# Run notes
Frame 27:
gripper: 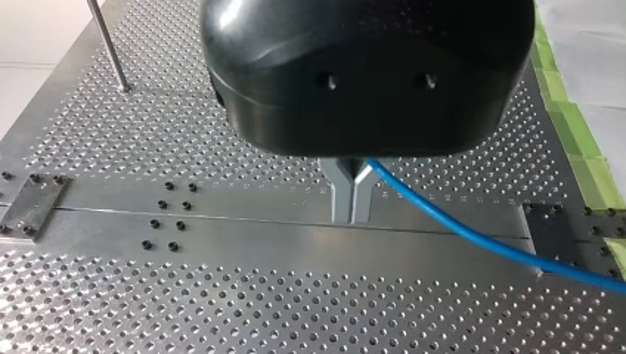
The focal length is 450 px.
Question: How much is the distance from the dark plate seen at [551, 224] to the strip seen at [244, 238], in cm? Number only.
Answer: 37.0

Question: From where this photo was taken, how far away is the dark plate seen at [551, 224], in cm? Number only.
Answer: 54.5

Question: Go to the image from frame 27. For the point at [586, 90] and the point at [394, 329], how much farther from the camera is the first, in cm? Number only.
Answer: 26.8

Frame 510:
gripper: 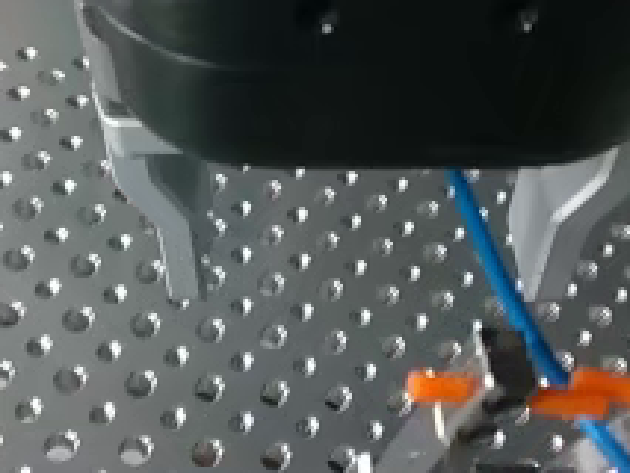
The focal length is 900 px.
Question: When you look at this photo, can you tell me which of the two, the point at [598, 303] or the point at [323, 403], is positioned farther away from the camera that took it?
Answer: point at [598, 303]

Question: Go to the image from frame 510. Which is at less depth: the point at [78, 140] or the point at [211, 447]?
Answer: point at [211, 447]

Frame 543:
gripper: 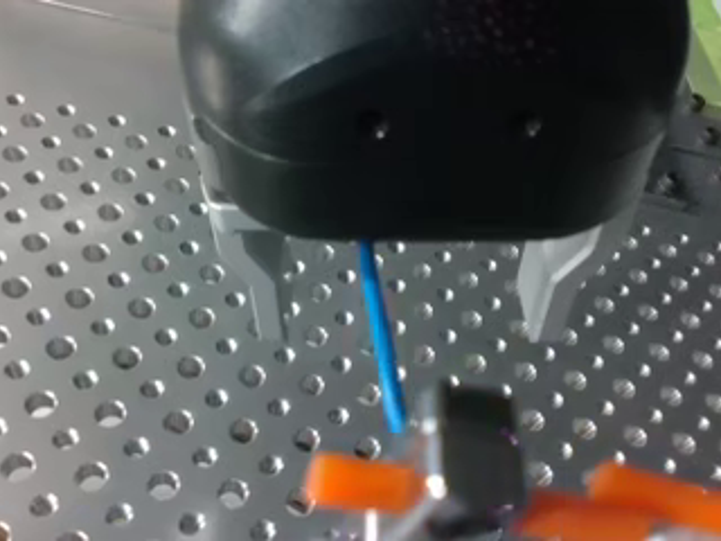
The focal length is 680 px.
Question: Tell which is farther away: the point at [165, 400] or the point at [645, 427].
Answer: point at [645, 427]

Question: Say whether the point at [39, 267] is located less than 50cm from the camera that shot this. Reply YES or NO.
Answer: YES

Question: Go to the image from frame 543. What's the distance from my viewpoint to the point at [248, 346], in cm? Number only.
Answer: 23.3

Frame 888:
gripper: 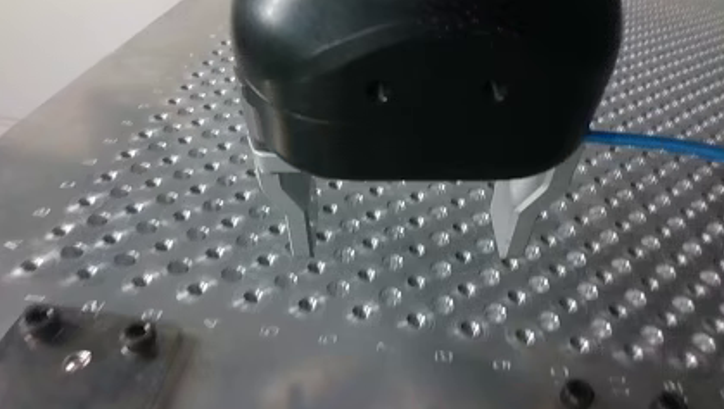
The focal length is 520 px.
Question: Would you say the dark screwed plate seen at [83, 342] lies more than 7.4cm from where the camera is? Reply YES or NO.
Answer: YES

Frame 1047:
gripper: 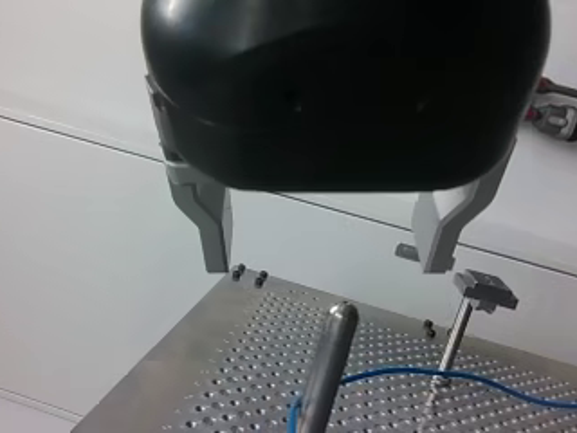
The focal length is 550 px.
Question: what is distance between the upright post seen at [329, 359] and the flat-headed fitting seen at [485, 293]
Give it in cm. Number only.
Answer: 30.7

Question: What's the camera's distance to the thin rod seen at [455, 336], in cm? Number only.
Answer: 51.8

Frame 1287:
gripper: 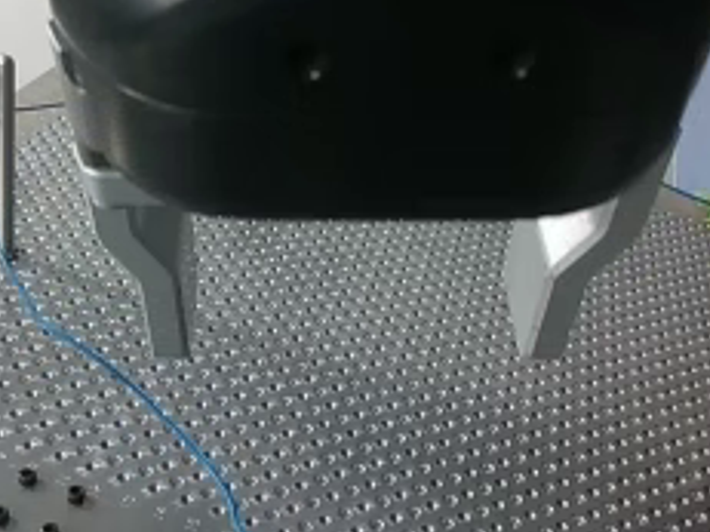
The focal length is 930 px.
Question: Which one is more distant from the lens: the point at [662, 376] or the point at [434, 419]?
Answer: point at [662, 376]

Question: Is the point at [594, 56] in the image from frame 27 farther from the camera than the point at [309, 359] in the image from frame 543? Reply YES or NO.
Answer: YES

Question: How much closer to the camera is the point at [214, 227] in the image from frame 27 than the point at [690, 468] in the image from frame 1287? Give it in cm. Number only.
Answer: 12.9

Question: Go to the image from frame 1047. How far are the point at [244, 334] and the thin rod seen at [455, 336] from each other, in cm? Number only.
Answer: 20.0

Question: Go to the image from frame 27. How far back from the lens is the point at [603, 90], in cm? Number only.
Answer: 73.0

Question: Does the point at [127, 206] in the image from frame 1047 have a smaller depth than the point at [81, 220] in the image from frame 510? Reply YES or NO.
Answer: NO

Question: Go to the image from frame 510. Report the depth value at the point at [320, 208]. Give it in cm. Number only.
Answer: 31.9

